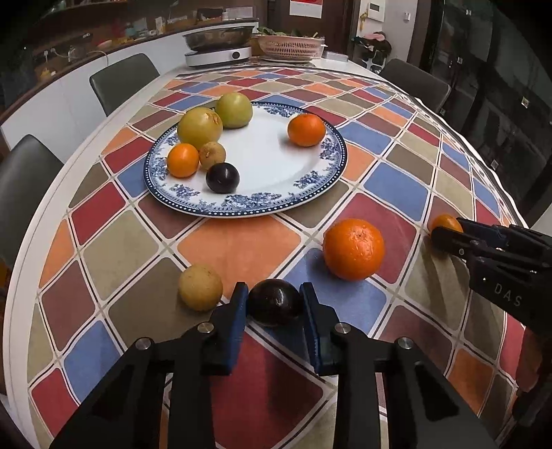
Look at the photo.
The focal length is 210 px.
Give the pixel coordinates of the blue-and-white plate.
(276, 204)
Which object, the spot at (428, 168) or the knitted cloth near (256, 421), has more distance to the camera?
This image doesn't seem to have a knitted cloth in it.
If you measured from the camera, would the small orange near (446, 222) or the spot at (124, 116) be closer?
The small orange near (446, 222) is closer to the camera.
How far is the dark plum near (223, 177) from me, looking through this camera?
That's 15.7 centimetres.
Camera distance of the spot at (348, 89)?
It's 38.4 centimetres away.
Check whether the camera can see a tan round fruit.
Yes.
